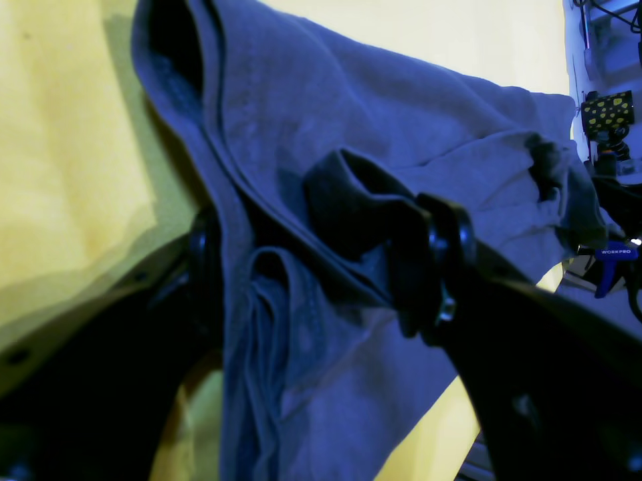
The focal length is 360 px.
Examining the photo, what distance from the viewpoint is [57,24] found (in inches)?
3.08

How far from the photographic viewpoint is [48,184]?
0.253 ft

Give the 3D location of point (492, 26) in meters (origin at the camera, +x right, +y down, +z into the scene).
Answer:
(0.138, -0.172, 0.291)

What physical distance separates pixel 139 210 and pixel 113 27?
0.143 ft

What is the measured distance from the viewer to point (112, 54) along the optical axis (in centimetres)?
8.6

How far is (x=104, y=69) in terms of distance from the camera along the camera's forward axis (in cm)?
8.5

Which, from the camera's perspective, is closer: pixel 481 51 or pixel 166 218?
pixel 166 218

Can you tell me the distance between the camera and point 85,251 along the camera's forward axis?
0.269 ft

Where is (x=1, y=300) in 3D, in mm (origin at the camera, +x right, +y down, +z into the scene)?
(-63, 12, 71)

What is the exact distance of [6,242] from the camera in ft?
0.236

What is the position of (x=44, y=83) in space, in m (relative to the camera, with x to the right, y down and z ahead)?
(-0.058, -0.033, 0.077)

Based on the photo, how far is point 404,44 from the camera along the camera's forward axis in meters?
0.193

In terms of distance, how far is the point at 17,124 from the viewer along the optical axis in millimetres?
73

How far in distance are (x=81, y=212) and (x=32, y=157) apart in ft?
0.045

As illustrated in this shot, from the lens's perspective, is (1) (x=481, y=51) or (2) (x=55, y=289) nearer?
(2) (x=55, y=289)

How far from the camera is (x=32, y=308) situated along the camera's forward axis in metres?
0.075

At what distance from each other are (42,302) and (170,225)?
31 mm

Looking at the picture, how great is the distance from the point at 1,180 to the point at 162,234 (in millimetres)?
33

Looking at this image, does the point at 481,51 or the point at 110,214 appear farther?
the point at 481,51
